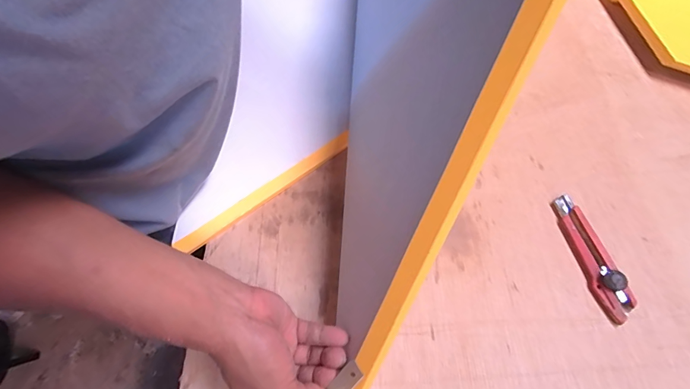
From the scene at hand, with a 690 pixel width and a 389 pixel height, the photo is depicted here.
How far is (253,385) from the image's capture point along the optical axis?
0.272m

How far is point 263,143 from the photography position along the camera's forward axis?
0.555 meters

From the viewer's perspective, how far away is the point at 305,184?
49.3 centimetres

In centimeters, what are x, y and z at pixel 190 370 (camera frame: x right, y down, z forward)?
(-15.9, 18.1, 37.2)

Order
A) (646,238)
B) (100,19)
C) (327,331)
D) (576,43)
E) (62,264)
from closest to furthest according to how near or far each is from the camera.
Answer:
(100,19) → (62,264) → (327,331) → (646,238) → (576,43)

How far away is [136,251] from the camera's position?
272 millimetres

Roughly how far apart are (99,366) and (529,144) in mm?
1368

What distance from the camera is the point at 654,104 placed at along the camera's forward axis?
0.537 metres

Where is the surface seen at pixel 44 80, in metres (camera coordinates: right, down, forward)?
(-0.145, -0.055, 0.174)

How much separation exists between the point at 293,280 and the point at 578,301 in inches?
12.52

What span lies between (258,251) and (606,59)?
0.636 metres

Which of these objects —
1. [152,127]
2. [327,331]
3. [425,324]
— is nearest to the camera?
[152,127]

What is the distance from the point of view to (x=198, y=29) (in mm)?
265

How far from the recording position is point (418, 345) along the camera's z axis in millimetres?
377

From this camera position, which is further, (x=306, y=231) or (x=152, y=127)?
(x=306, y=231)

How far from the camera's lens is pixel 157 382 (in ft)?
3.647

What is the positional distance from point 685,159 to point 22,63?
686 millimetres

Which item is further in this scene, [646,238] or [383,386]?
[646,238]

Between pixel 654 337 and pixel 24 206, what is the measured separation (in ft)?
1.884

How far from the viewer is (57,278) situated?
0.799 ft

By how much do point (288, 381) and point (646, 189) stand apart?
19.66 inches

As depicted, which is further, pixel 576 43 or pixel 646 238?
pixel 576 43

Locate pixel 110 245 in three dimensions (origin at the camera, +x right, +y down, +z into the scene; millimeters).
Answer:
(-173, 37, 265)
